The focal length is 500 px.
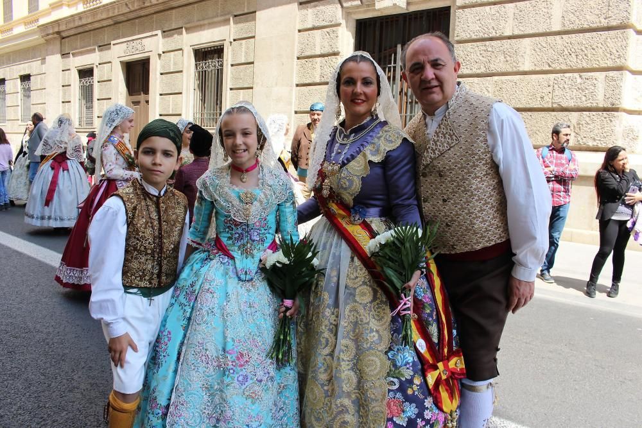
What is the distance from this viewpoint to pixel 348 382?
216cm

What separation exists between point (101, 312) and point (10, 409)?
1462mm

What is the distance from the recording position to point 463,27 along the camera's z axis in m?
8.56

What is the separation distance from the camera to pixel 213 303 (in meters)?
2.27

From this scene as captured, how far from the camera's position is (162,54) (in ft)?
47.4

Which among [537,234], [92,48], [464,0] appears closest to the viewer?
[537,234]

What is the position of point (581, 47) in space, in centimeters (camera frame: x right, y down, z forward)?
(394, -252, 748)

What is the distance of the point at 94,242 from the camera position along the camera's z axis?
7.00ft

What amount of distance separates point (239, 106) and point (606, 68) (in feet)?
22.7

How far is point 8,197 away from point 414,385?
1260 cm

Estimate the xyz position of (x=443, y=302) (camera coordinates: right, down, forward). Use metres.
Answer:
(0.56, 0.41, 2.27)

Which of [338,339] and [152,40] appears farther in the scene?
[152,40]

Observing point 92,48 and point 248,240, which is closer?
point 248,240

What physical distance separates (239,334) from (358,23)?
30.6 ft

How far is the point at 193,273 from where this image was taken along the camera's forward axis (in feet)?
7.84

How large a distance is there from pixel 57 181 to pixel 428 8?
7286 millimetres

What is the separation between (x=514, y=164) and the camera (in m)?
2.12

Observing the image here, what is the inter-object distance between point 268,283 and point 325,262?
297 millimetres

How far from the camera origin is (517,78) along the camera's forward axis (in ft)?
26.5

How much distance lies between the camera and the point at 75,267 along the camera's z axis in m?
5.25

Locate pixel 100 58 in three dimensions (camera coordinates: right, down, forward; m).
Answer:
(-7.61, -5.36, 17.11)

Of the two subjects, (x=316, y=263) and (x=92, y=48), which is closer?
(x=316, y=263)

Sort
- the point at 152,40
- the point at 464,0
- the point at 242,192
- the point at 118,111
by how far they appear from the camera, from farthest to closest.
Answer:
the point at 152,40 → the point at 464,0 → the point at 118,111 → the point at 242,192
